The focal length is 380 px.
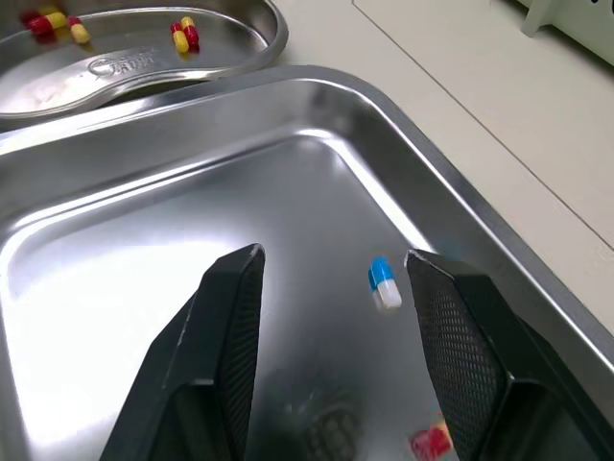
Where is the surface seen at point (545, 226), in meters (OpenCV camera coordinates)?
(0.122, -0.003, 0.189)

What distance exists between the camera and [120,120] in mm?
153

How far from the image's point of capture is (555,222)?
0.629 ft

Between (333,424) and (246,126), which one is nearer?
(333,424)

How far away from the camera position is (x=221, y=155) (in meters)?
0.179

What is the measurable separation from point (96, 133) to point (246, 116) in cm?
6.5

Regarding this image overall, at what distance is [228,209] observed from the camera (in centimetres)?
16.7

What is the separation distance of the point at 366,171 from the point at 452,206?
0.047 meters

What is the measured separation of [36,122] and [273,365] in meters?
0.139

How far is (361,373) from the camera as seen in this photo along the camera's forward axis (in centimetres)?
13.6

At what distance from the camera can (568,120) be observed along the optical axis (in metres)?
0.243

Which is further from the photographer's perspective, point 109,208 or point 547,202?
point 547,202

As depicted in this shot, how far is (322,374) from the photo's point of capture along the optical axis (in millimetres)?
134

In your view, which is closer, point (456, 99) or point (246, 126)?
point (246, 126)

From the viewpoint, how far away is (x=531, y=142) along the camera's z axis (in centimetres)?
22.5

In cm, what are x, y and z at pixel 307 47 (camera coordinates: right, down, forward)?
(0.1, -12.2, 24.6)

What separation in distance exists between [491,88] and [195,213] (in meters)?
0.215
